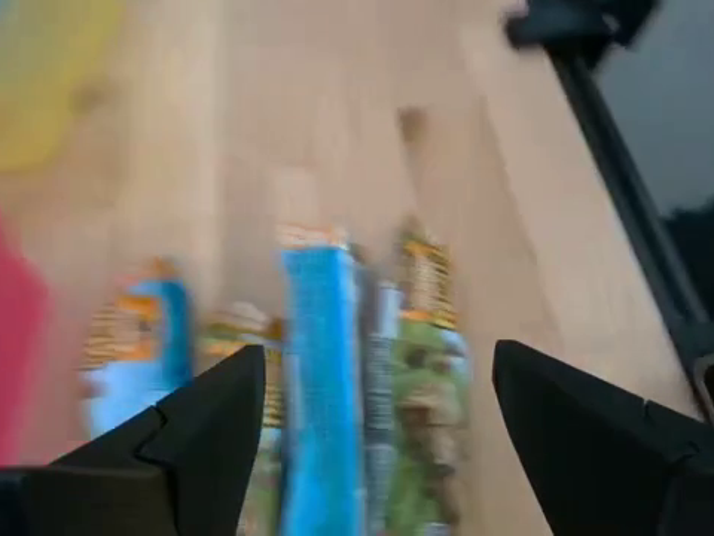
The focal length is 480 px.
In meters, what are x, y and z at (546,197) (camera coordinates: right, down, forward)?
(0.085, -0.032, 0.221)

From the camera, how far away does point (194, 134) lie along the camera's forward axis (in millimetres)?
234

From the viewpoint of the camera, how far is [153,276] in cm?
18.8

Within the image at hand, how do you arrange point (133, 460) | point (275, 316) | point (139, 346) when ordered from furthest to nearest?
point (275, 316) → point (139, 346) → point (133, 460)

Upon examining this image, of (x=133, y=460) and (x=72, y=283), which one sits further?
(x=72, y=283)

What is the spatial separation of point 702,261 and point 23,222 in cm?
29.7

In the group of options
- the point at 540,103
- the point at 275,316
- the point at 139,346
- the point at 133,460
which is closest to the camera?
the point at 133,460

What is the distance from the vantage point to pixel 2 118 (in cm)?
23.7

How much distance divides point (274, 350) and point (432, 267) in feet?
0.219

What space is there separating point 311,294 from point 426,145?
0.104 metres

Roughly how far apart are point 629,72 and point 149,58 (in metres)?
0.258

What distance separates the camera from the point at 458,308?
0.197 m

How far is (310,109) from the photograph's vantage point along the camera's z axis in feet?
0.793

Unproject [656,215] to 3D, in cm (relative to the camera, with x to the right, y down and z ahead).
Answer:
(13.1, -2.3, 21.7)

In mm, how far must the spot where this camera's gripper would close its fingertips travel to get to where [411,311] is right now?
62

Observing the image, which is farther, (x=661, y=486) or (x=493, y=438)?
(x=493, y=438)

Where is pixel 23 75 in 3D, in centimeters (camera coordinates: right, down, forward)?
(-18.1, -10.4, 25.0)

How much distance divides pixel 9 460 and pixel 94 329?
0.056m

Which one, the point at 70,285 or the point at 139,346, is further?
the point at 70,285

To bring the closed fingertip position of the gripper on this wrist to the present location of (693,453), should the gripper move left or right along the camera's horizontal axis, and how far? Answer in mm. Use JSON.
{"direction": "right", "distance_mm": 37}

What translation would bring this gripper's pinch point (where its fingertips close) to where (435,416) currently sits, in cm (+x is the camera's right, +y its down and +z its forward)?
(2.0, 2.7, 4.5)

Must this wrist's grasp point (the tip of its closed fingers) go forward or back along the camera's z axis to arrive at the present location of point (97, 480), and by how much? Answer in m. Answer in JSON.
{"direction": "back", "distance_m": 0.067}

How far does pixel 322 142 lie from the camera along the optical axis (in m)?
0.233

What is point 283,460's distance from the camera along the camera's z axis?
5.88 inches

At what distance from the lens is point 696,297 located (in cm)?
19.9

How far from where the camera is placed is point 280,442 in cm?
15.1

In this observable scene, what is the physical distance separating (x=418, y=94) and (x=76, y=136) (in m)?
0.173
